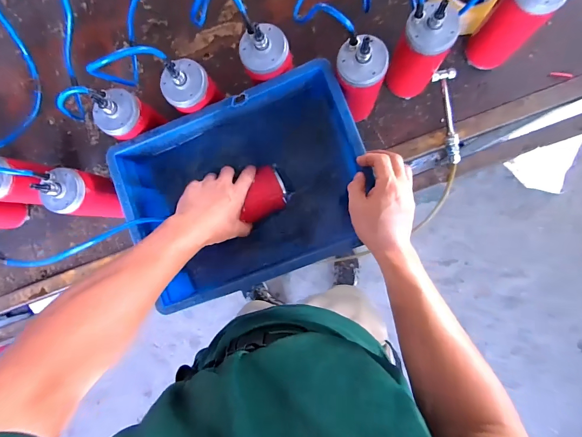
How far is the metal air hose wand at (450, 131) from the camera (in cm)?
59.6
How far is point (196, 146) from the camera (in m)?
0.499
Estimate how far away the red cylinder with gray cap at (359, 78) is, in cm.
53.7
